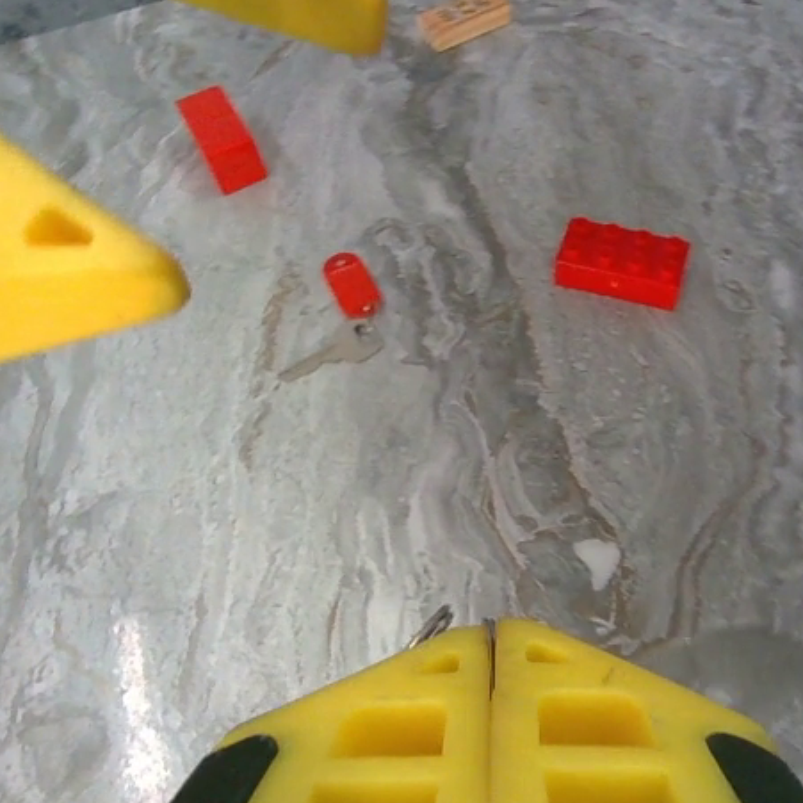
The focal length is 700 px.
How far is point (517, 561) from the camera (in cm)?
29.3
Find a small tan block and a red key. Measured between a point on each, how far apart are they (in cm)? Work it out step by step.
Small tan block: pixel (465, 18), depth ~ 47.3 cm
Red key: pixel (348, 289), depth ~ 36.8 cm
Offset in the image plane ~ 21.0 cm
Depth offset = 47.3 - 36.8 = 10.5 cm
Total distance = sqrt(offset in the image plane**2 + depth offset**2) = sqrt(21.0**2 + 10.5**2) = 23.5 cm
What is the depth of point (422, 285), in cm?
37.2
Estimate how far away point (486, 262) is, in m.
0.377
